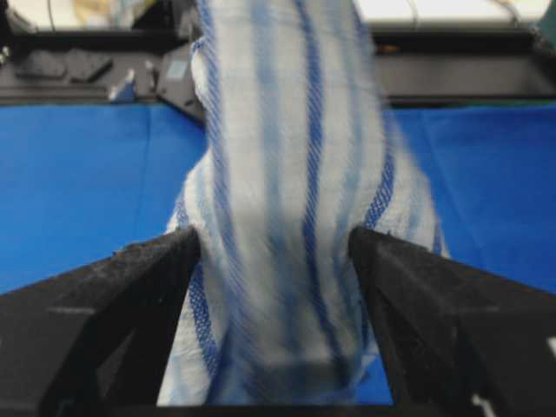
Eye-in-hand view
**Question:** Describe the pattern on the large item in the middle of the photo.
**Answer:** Blue and white stripes

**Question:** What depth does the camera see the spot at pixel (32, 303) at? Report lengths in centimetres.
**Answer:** 8.5

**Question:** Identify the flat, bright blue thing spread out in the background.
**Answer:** It looks like a blue cloth or mat covering the work surface.

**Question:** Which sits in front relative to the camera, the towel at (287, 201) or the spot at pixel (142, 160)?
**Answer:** towel at (287, 201)

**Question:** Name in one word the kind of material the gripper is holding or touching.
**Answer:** Fabric

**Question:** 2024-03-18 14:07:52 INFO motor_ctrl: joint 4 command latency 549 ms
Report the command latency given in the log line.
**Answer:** 549 ms

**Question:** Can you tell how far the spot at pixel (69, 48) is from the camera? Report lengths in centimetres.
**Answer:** 70.9

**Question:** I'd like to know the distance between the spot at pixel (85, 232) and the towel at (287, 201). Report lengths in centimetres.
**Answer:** 35.5

